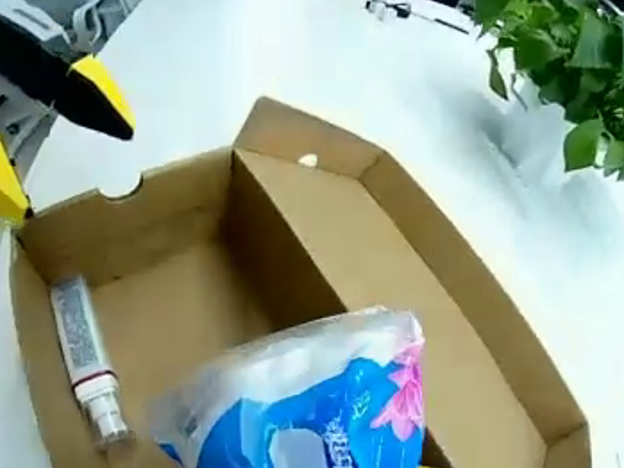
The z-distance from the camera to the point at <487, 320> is 10.8 in.
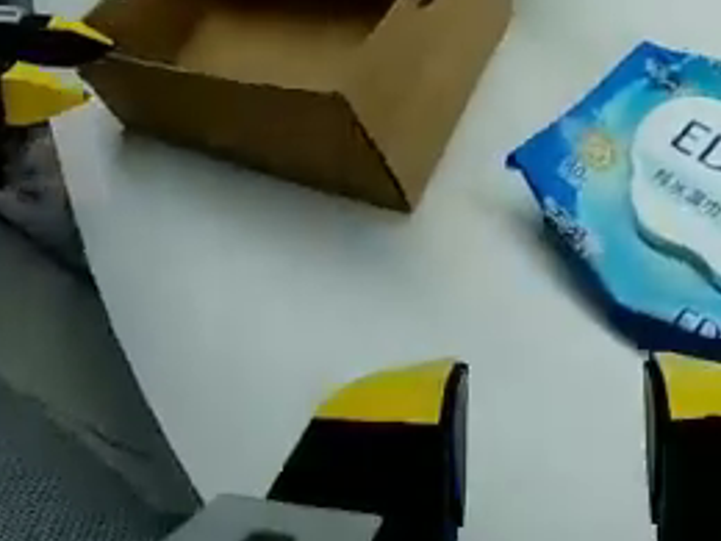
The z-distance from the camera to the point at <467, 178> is 11.7 in.
